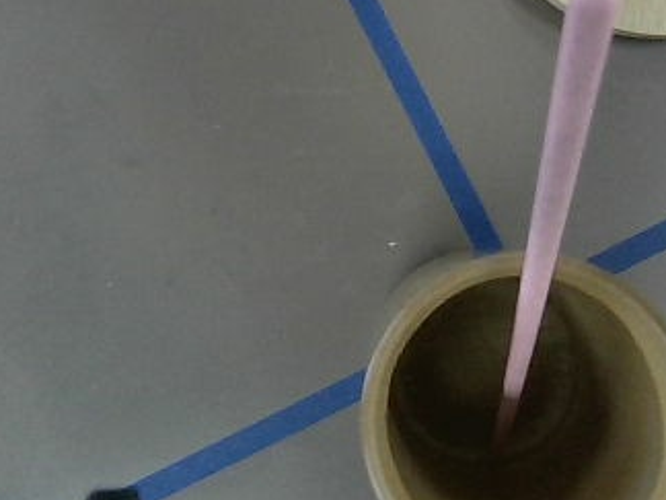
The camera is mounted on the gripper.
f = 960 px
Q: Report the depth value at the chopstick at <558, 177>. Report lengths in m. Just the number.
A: 0.189
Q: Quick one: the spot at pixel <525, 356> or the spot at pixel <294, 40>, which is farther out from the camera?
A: spot at pixel <294, 40>
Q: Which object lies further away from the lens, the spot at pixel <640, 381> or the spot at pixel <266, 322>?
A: spot at pixel <266, 322>
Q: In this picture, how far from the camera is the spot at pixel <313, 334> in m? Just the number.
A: 0.362
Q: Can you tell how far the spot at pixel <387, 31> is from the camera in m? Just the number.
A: 0.359
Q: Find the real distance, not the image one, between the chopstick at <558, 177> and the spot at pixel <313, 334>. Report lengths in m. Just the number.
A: 0.186
